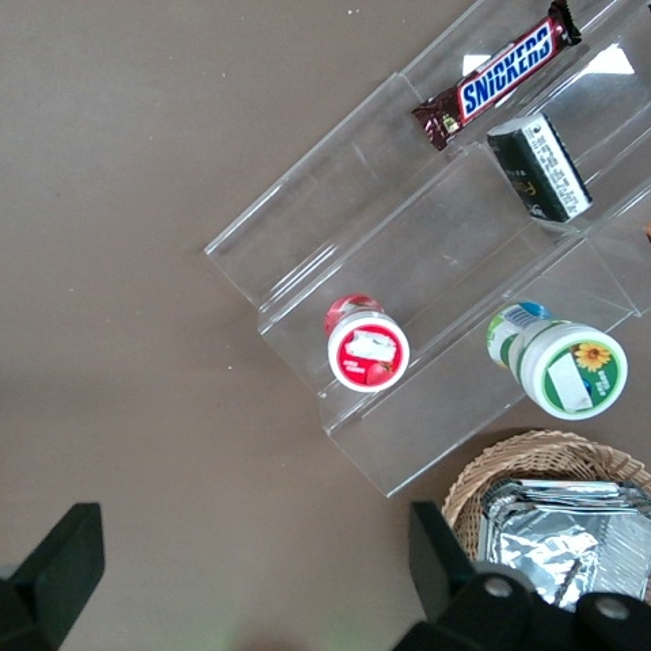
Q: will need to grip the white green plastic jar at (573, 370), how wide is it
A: 4.8 cm.
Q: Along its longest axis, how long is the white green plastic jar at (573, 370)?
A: 9.1 cm.
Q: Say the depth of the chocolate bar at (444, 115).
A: 43.6 cm.
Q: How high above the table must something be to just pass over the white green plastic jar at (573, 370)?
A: 23.3 cm.
